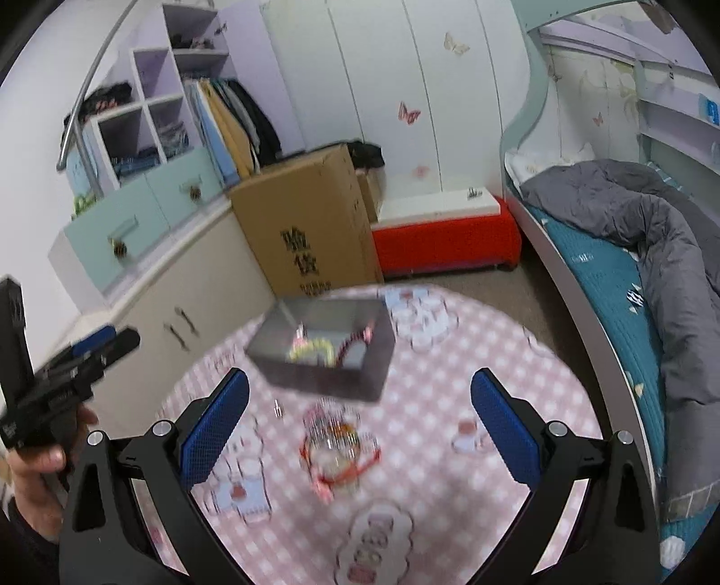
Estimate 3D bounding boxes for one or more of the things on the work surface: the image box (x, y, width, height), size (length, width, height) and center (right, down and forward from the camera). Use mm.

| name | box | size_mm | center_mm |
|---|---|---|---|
| gray storage box | [245, 297, 150, 105] | [153, 101, 67] | [-43, 62, 304] |

